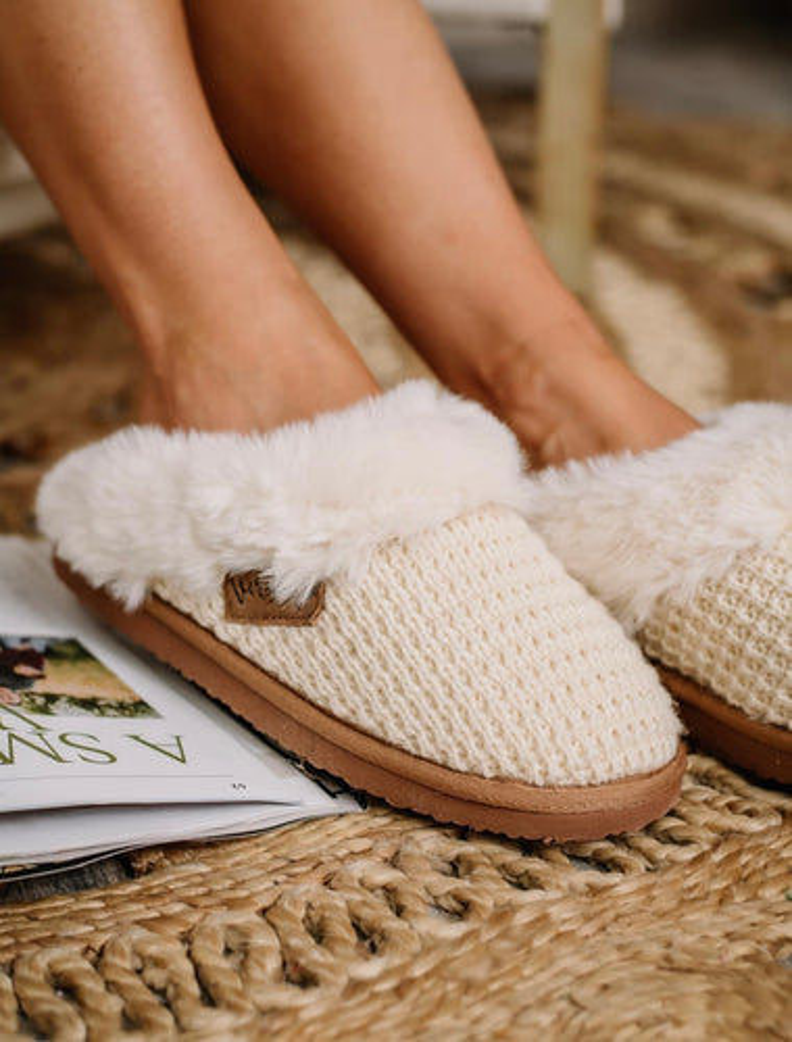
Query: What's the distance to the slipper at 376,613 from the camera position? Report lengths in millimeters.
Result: 645 mm
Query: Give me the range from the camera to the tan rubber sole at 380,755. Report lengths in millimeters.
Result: 648 mm
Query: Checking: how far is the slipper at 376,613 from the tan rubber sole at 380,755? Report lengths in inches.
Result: 2.0 in
